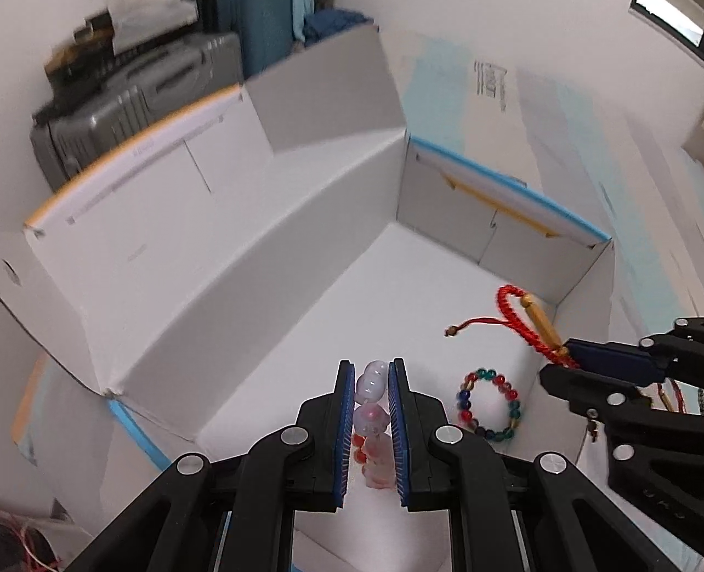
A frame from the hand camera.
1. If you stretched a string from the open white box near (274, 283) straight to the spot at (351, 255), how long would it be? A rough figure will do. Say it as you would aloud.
One hundred fourteen millimetres
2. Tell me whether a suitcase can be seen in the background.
Yes, a grey one.
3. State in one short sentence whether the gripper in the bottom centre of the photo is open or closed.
The gripper is nearly closed, with its jaws around a beaded item.
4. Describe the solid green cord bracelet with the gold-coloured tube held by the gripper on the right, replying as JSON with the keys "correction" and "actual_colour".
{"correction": "The cord bracelet with the gold-coloured tube is not green.", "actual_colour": "red"}
